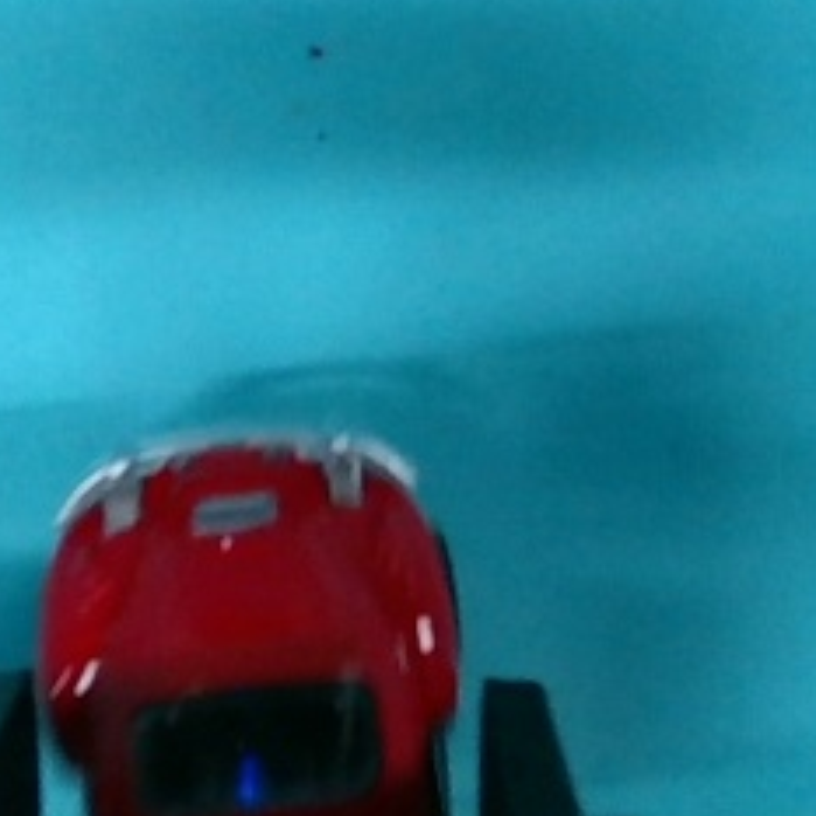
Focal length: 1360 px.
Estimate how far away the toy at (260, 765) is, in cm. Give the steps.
Actual size ~ 3.9 cm
Edges: (79, 767), (443, 764)
Size in pixels = sqrt((443 - 79)**2 + (767 - 764)**2) = 364 px
Distance from the camera = focal length * actual size / size in pixels = 1360 * 3.9 / 364 = 14.6 cm
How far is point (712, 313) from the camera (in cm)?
17.7
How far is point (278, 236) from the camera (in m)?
0.171
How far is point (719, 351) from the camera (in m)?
0.178
